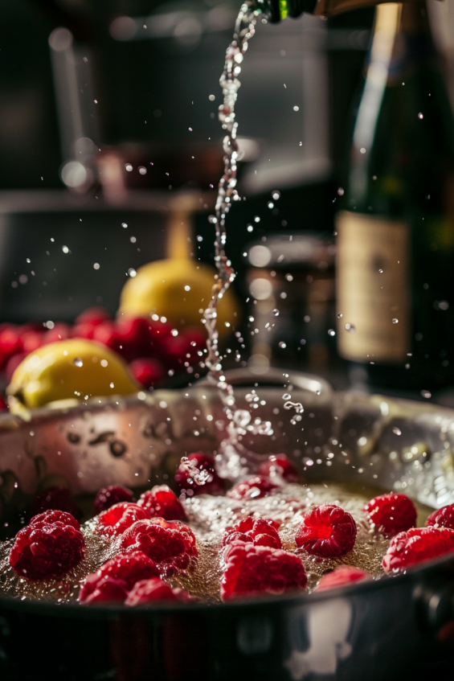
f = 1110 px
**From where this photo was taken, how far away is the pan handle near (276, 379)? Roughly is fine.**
Around 597 mm

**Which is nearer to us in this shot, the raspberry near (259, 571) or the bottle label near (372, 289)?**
The raspberry

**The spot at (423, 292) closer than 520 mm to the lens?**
No

